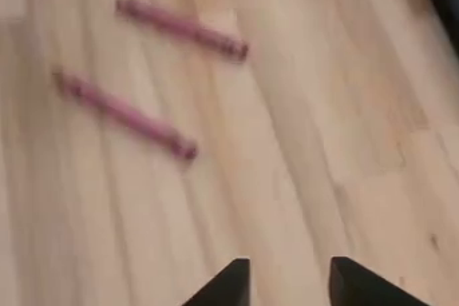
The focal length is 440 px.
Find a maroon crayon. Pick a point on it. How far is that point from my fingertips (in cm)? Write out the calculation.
Where the fingertips would meet: pixel (297, 273), depth ≈ 10.9 cm
Maroon crayon: pixel (139, 10), depth ≈ 25.9 cm
Forward = object depth - fingertip depth = 25.9 - 10.9 = 15.0 cm
Right of the fingertips ≈ -8.0 cm
Down from the fingertips ≈ -13.2 cm
Distance = sqrt(forward^2 + right^2 + down^2) = sqrt(15.0^2 + (-8.0)^2 + (-13.2)^2) = 21.5 cm
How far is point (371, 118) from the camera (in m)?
0.256
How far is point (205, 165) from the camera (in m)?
0.234
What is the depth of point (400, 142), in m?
0.253
